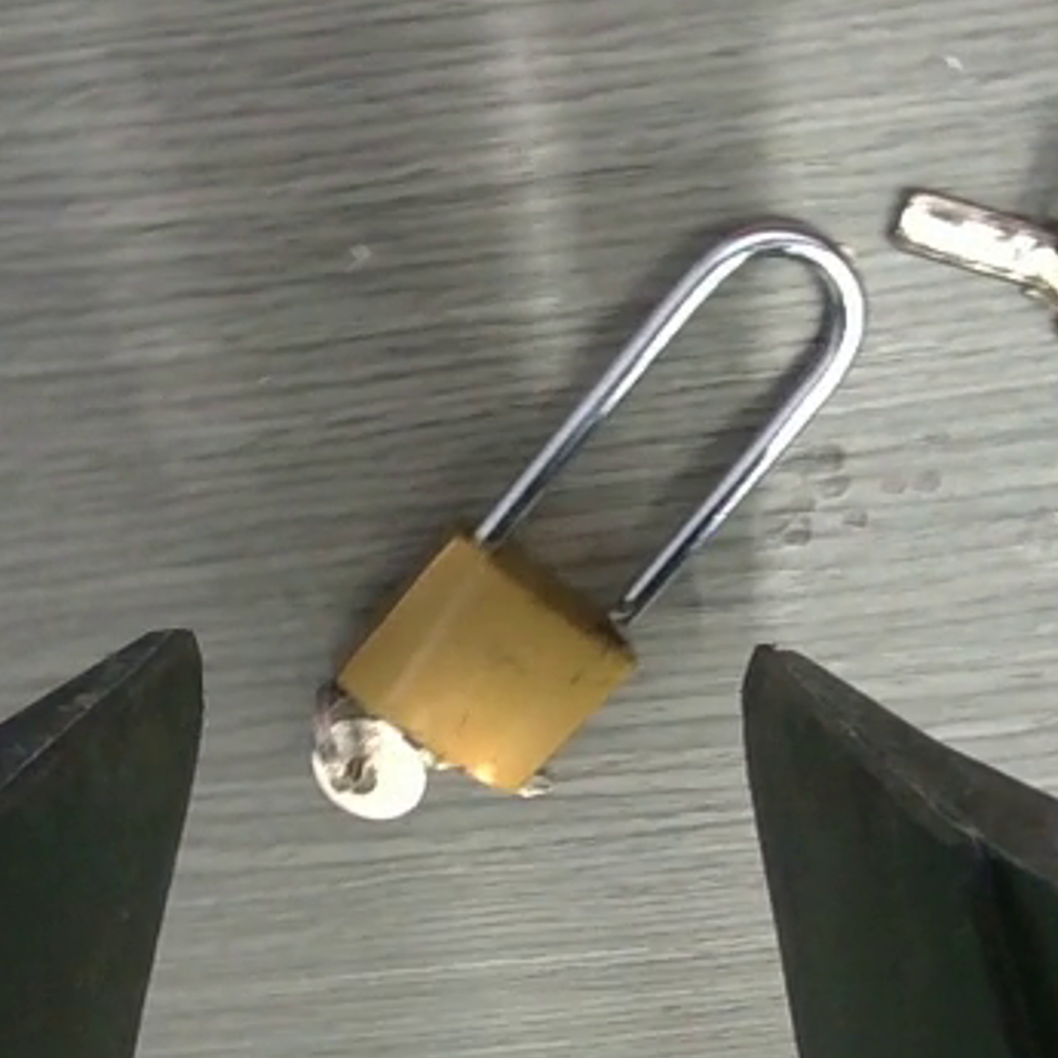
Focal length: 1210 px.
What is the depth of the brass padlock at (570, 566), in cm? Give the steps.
Physical size: about 9.8 cm
Opposite edges: (365, 818), (833, 246)
Size in the image = sqrt((833 - 365)^2 + (818 - 246)^2) = 739 px
Depth = focal length * physical size / size in the image = 1210 * 9.8 / 739 = 16.0 cm
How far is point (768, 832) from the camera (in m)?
0.131
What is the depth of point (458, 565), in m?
0.152
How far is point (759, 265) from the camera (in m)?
0.143
